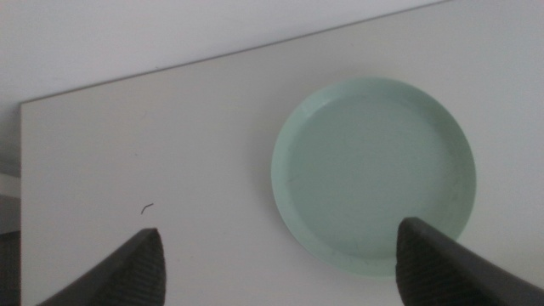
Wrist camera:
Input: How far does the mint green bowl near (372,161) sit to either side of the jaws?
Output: 9.9 centimetres right
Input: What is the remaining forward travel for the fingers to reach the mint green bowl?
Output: 26.1 centimetres
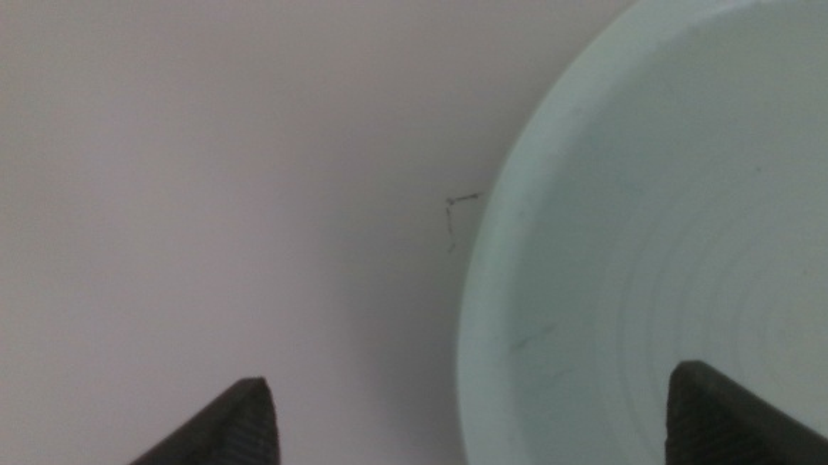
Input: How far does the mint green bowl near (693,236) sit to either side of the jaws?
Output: 6.0 centimetres right
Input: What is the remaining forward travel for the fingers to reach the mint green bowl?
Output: 6.3 centimetres
